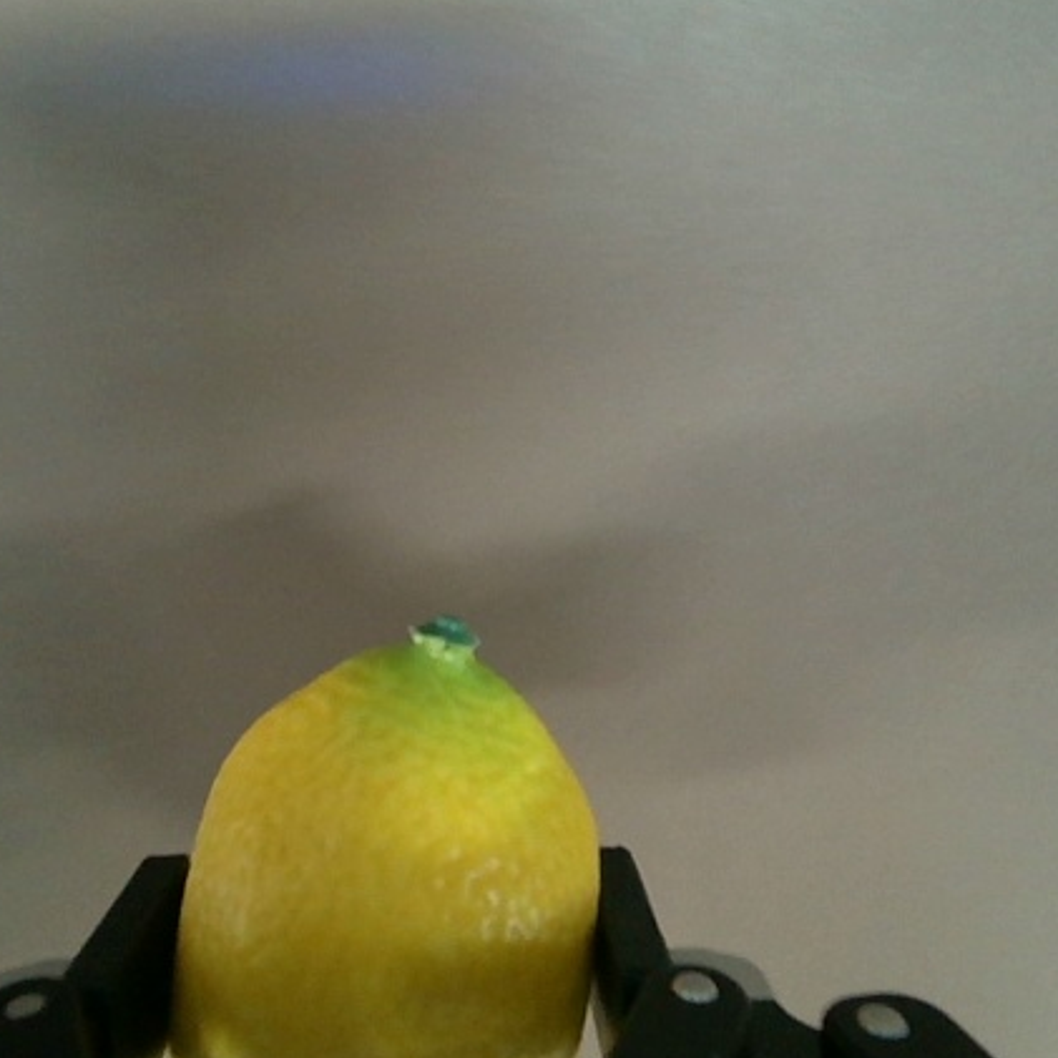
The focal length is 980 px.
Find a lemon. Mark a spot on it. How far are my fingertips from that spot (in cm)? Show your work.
Where the fingertips would meet: at (387, 885), depth ≈ 16.4 cm
Lemon: at (385, 931), depth ≈ 12.2 cm
Ahead = object depth - fingertip depth = 12.2 - 16.4 = -4.2 cm
Right of the fingertips ≈ 0.3 cm
Down from the fingertips ≈ -1.0 cm
Total distance = sqrt(ahead^2 + right^2 + down^2) = sqrt((-4.2)^2 + 0.3^2 + (-1.0)^2) = 4.3 cm
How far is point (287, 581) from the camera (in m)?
0.214
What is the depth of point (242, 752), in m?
0.146
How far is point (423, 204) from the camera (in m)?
0.177
